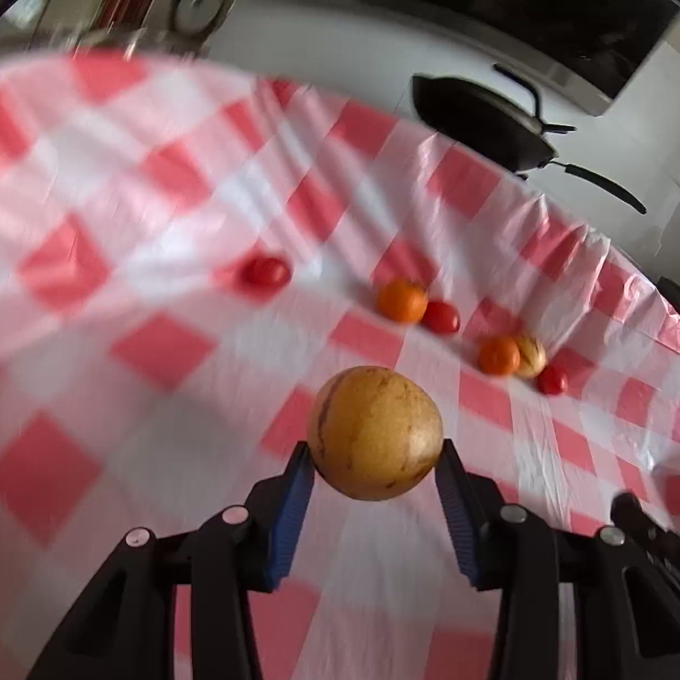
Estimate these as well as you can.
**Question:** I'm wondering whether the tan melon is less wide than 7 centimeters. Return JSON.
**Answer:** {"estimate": true}

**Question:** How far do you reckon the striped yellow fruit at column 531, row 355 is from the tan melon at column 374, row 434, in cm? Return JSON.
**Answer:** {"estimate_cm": 27.3}

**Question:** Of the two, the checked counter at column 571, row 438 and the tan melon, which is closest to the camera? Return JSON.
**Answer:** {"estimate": "tan melon"}

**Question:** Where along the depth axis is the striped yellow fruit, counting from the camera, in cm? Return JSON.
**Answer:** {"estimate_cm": 31.9}

